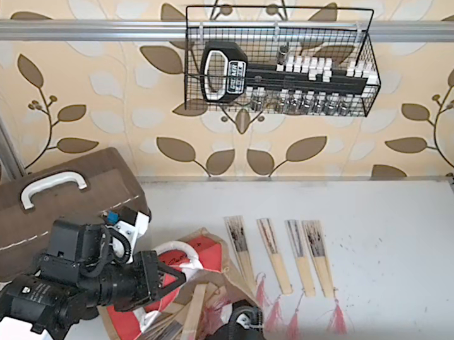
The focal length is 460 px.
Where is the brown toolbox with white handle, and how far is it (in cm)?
(19, 214), 89.3 cm
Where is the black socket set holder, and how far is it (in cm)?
(227, 76), 85.3 cm
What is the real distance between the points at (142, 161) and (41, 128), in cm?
25.7
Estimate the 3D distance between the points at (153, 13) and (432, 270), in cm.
81.5
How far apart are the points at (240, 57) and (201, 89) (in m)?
0.10
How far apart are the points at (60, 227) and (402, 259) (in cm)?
80.4
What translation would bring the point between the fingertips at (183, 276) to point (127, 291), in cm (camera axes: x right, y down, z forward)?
-7.0, 1.1, -9.4
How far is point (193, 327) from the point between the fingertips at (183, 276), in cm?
12.4
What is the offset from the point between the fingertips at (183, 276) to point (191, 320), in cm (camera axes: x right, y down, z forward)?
0.8, 8.8, 9.6
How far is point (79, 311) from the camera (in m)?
0.55
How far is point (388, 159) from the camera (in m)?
1.21
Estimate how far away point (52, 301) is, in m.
0.51
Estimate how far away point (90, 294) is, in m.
0.60
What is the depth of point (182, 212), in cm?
122.3
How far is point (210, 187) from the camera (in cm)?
122.1
